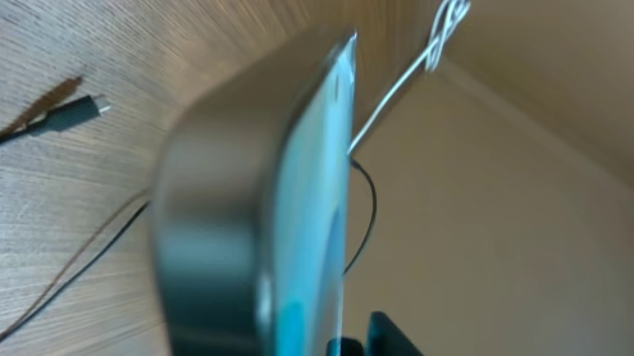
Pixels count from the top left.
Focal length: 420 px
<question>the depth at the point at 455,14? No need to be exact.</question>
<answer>approximately 62 cm</answer>
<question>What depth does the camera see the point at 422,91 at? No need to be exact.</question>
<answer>approximately 82 cm</answer>
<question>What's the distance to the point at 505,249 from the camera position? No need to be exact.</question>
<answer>approximately 75 cm</answer>
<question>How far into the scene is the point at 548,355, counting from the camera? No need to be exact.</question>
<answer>approximately 72 cm</answer>
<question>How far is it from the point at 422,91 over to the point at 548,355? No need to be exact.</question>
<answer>approximately 53 cm</answer>
